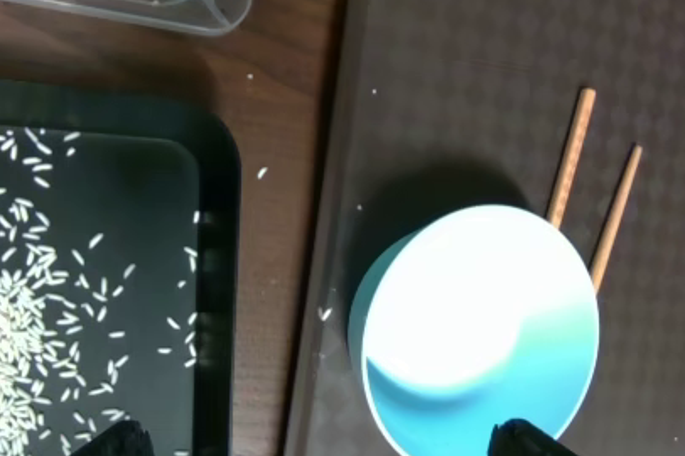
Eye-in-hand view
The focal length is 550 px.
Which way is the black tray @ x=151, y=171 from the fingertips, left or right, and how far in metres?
left: 0.069 metres
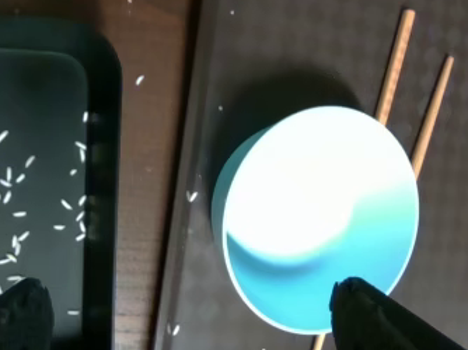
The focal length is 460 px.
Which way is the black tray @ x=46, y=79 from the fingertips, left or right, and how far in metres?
left: 0.071 metres
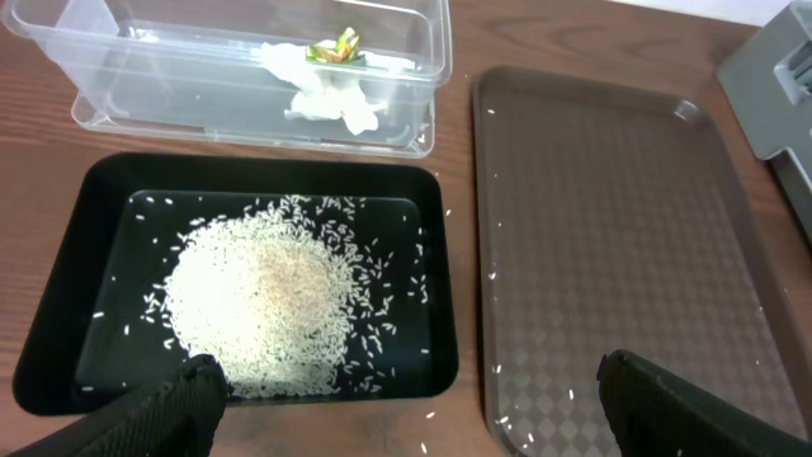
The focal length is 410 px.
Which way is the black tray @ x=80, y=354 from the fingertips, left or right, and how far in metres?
left: 0.227 metres
